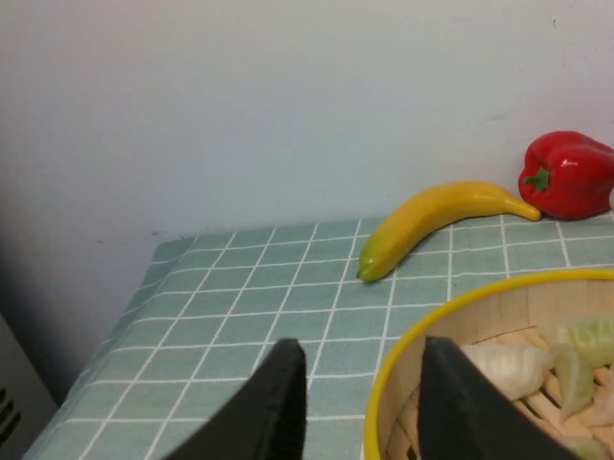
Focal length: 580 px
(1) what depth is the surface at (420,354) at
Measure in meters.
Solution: About 0.344 m from the camera.
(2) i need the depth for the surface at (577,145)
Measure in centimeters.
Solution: I'd say 50.4 cm.
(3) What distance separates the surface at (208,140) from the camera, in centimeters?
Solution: The surface at (208,140) sits about 62.6 cm away.
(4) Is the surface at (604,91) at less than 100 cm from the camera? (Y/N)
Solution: Y
